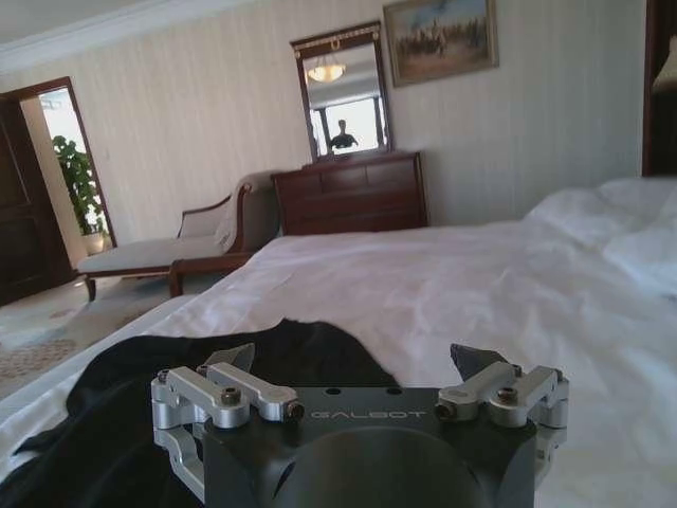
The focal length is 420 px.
| extra camera distance the point at 342,70 compared to the point at 508,275 (meters) | 2.43 |
| the point at 508,275 to the point at 306,231 straight line (meters) | 2.49 |
| the point at 306,231 distance from lens (meters) | 3.30 |
